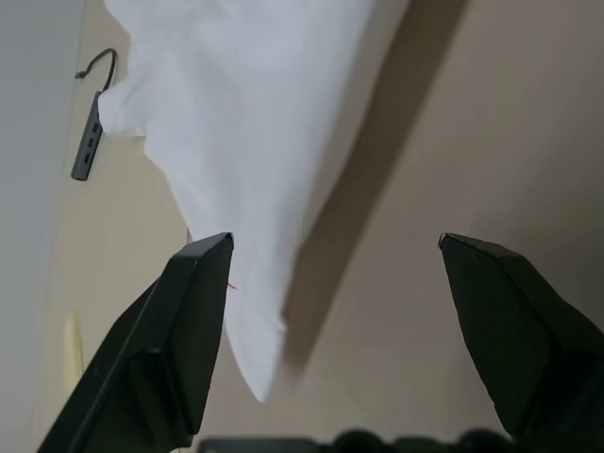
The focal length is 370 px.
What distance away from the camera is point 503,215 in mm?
112

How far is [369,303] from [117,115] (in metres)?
0.325

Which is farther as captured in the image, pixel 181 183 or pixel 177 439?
pixel 181 183

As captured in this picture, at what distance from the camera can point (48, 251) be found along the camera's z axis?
54.4 cm

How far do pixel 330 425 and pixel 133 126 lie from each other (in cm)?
30.3

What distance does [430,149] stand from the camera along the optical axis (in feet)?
0.426

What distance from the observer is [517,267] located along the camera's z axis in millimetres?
74

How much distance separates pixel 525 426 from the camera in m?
0.068

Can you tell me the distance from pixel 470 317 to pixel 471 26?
0.103 meters

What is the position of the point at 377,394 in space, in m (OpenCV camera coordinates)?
(0.029, 0.061, 0.134)

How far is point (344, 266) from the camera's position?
0.491ft

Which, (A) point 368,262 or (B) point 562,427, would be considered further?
(A) point 368,262

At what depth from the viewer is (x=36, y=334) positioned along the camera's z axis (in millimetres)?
518

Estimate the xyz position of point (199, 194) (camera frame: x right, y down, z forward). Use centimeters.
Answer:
(-6.0, -2.0, 22.3)

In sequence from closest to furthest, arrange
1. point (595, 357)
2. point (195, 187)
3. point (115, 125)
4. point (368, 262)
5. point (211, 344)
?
point (595, 357) < point (211, 344) < point (368, 262) < point (195, 187) < point (115, 125)

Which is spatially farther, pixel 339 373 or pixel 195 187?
pixel 195 187

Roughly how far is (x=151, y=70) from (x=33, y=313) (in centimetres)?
42.2

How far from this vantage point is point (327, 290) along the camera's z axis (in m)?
0.155

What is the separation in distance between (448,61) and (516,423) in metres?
0.115

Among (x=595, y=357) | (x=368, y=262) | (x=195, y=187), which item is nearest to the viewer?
(x=595, y=357)

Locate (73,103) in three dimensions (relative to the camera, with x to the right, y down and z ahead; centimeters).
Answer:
(-36.8, -20.4, 59.3)

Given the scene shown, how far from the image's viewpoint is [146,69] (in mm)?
310

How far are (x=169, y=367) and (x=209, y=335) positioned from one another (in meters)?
0.019
